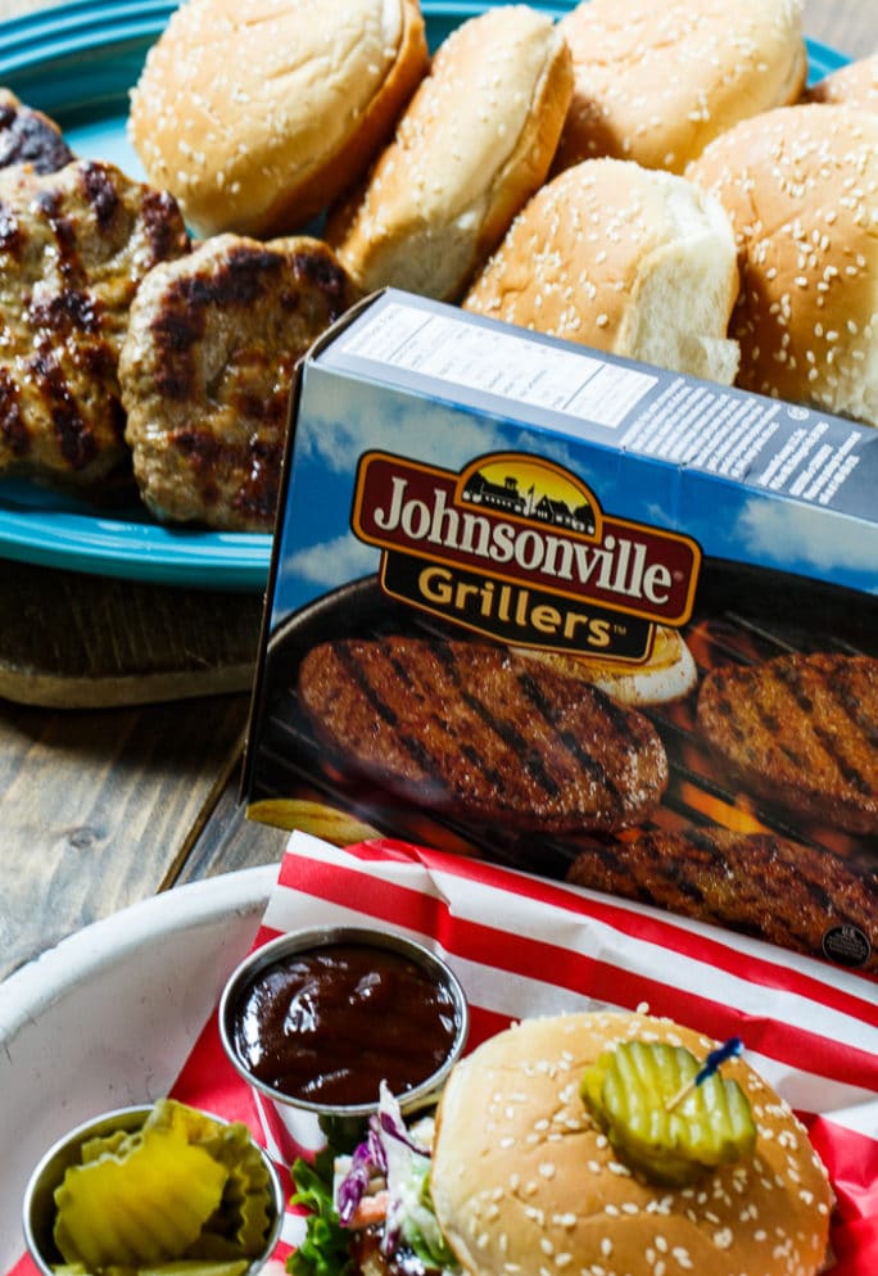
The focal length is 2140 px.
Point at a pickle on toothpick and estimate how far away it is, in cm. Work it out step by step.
Pixel: (666, 1112)
Edges: (585, 1069), (750, 1155)
Span in pixels = sqrt((750 - 585)**2 + (1155 - 1069)**2) = 186 px
Physical span ~ 4.2 cm
Distance from the camera = focal length * physical span / span in pixels = 2140 * 4.2 / 186 = 48.3 cm
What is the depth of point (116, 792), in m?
0.648
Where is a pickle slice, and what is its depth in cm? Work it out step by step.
Pixel: (137, 1202)
Edges: (55, 1238), (222, 1166)
Span in pixels = sqrt((222 - 55)**2 + (1238 - 1166)**2) = 182 px
Physical span ~ 4.3 cm
Distance from the camera = focal length * physical span / span in pixels = 2140 * 4.3 / 182 = 50.6 cm
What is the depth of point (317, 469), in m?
0.532
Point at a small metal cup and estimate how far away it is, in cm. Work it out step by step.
Pixel: (71, 1155)
Edges: (27, 1186), (281, 1186)
Span in pixels = 281 - 27 = 254 px
Physical span ~ 6.1 cm
Distance from the camera = focal length * physical span / span in pixels = 2140 * 6.1 / 254 = 51.4 cm
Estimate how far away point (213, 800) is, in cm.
64.3
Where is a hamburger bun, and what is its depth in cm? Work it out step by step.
Pixel: (460, 157)
Edges: (370, 290), (547, 16)
Span in pixels = sqrt((547 - 370)**2 + (290 - 16)**2) = 326 px
Physical span ~ 10.6 cm
Distance from the camera = focal length * physical span / span in pixels = 2140 * 10.6 / 326 = 69.6 cm
